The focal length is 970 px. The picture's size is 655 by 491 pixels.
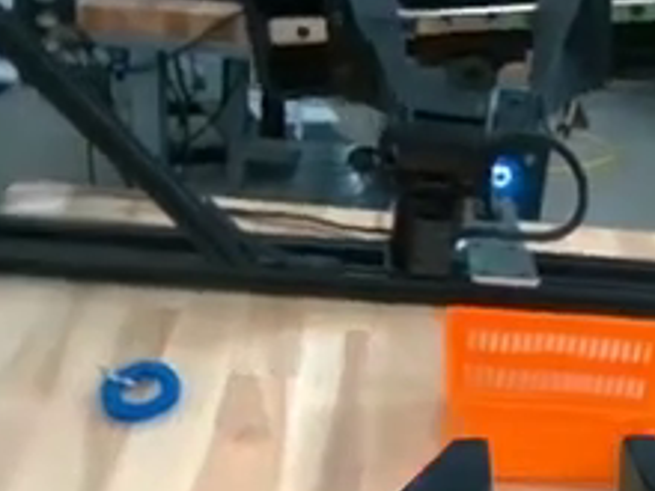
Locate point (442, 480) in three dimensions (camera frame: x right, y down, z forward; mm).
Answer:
(11, 22, 91)

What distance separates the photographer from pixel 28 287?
72.9 centimetres

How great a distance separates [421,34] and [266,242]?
36.9cm

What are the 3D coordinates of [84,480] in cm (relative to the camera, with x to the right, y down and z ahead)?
(-12.4, 12.3, 52.3)

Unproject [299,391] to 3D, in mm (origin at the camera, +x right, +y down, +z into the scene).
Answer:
(-16, 91, 610)

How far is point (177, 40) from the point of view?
1702 millimetres

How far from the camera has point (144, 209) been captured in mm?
858

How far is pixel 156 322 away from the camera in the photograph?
0.688 m

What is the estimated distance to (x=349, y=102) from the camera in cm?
42.7

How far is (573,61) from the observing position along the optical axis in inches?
15.25

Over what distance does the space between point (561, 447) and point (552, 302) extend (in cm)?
22.7

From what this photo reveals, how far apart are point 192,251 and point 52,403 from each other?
0.655 ft

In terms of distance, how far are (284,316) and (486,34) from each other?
0.335m

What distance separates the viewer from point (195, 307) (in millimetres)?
709

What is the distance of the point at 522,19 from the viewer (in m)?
0.409

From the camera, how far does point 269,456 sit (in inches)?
21.59
